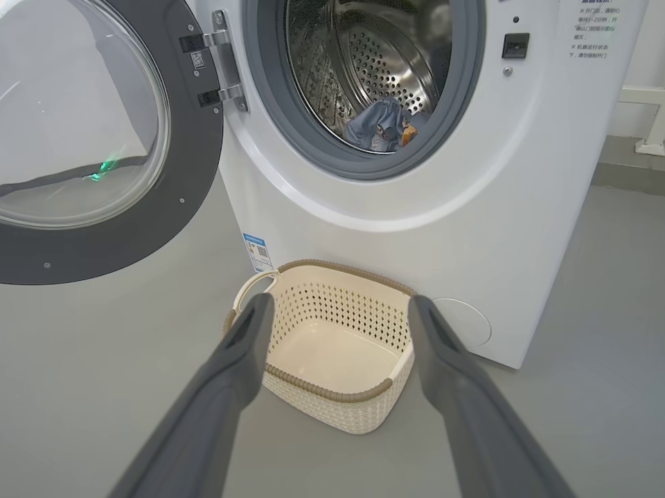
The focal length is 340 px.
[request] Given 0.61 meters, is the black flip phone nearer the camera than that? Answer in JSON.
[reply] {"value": null}
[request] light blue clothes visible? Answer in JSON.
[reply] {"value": true}
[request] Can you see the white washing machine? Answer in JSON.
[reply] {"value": true}
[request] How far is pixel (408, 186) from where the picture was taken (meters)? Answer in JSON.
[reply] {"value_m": 0.457}
